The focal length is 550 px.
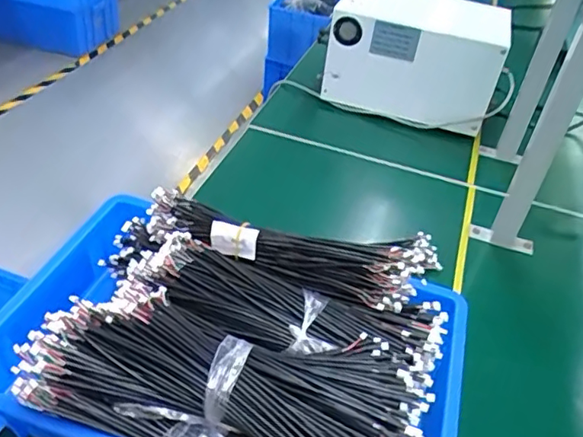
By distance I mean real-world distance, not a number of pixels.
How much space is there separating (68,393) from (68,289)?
0.640 feet

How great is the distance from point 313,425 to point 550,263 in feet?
1.562

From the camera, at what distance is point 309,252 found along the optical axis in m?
0.563

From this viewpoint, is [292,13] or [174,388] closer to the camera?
[174,388]

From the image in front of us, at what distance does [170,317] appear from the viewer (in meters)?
0.512

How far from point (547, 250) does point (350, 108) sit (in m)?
0.422

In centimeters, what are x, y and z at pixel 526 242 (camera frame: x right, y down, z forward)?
(33.3, 3.4, 78.3)

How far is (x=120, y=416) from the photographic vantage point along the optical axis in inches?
17.97

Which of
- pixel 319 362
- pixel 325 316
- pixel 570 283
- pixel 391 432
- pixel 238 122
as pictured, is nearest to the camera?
pixel 391 432

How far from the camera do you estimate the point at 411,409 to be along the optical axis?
0.448m

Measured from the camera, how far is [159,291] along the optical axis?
53.9 cm

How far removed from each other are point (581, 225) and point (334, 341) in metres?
0.500

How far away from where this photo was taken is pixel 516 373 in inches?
25.08

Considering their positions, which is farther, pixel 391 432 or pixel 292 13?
pixel 292 13

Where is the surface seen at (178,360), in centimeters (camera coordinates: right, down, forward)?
(-9.6, 12.1, 47.0)

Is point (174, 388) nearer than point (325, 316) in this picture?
Yes

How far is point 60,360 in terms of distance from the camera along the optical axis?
0.452 meters

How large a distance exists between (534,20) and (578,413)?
817mm

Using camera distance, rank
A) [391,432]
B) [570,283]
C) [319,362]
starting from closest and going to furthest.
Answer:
[391,432] → [319,362] → [570,283]

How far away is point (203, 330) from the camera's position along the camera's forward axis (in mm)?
503

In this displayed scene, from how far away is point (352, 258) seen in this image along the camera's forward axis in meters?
0.553

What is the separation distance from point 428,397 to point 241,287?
20.7 centimetres

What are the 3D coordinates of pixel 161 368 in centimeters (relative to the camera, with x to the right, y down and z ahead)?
(-11.0, 12.6, 46.5)
